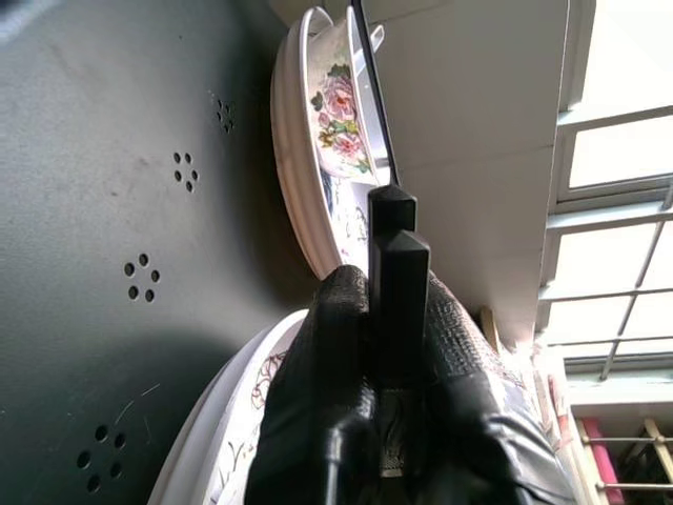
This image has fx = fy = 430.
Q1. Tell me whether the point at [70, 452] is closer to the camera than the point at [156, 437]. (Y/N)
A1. Y.

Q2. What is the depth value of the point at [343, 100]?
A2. 28.1 cm.

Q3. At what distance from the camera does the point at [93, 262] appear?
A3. 13.0 cm.

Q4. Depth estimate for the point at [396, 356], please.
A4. 6.5 cm.

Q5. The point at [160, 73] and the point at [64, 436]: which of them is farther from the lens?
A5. The point at [160, 73].

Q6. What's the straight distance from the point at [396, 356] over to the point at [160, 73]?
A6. 16.7 cm.

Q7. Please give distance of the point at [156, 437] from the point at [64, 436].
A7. 3.4 cm.

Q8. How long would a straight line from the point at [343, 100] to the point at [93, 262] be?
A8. 19.8 cm.

